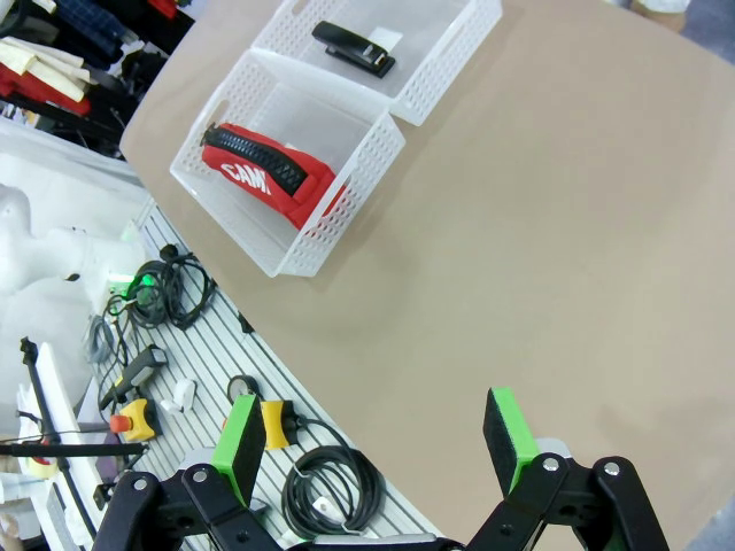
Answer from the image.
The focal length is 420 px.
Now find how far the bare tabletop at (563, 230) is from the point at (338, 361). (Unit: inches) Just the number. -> 10.7
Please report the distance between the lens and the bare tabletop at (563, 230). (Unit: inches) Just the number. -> 14.2
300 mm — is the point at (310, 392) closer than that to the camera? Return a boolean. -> false
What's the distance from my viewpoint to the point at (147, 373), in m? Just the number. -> 0.786
